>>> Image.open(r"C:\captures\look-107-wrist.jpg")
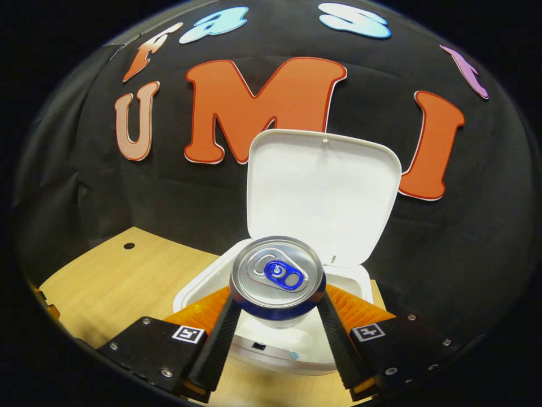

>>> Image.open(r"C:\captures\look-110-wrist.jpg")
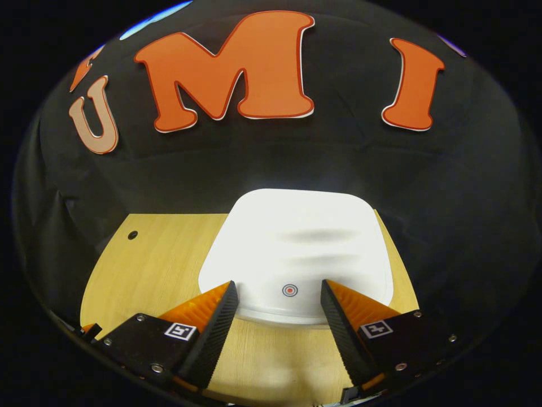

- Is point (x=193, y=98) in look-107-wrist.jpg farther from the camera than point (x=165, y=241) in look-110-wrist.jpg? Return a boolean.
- False
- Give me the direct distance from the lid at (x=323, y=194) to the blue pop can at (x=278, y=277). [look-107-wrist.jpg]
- 131 mm
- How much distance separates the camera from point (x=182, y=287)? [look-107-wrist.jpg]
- 430 mm
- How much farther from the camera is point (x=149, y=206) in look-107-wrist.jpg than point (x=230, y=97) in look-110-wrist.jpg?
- 296 mm
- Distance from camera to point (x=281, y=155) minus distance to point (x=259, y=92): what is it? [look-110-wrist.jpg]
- 131 mm
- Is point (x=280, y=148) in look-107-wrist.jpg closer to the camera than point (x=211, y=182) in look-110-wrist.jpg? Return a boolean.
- True
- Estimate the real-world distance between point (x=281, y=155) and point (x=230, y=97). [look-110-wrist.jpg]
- 187 mm
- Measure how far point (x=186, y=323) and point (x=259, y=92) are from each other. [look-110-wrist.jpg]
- 362 mm
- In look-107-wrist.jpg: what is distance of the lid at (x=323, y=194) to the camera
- 202 mm
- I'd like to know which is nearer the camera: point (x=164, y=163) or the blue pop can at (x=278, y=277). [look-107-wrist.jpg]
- The blue pop can at (x=278, y=277)
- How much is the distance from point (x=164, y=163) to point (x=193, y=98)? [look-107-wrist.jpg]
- 223 mm
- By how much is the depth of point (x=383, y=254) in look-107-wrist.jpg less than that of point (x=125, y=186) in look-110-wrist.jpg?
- 90 mm
